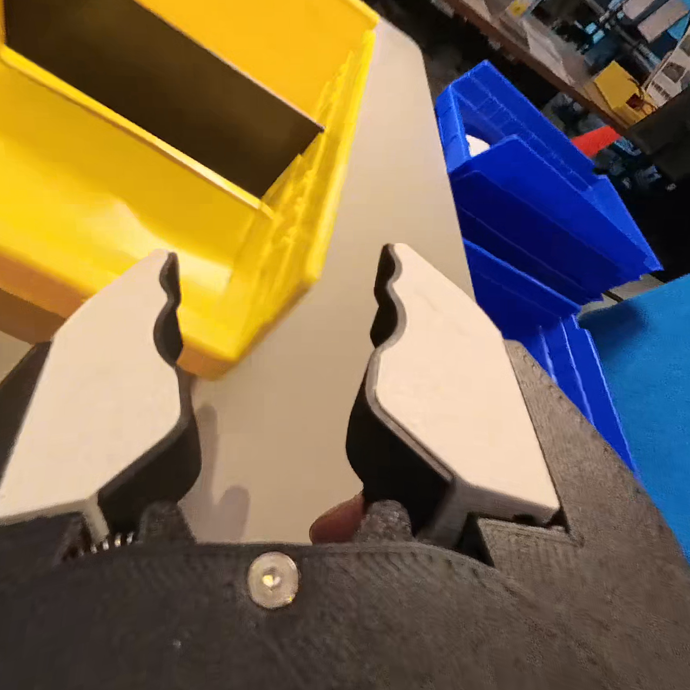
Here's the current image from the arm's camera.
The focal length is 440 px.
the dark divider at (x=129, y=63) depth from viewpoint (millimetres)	213
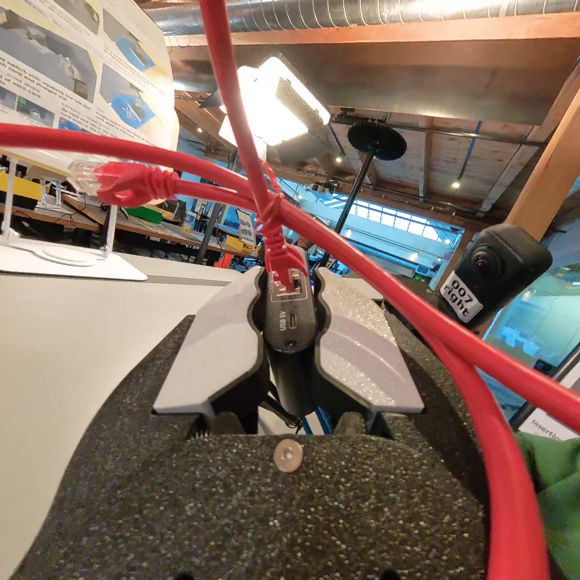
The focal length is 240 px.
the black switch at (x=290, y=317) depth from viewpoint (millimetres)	103
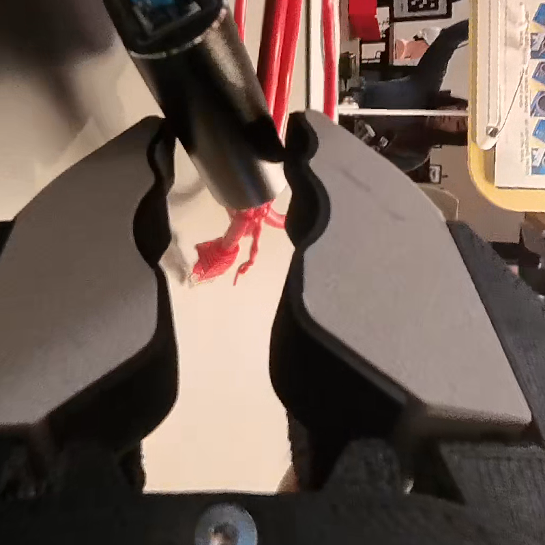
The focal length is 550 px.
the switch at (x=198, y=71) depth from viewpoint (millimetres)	99
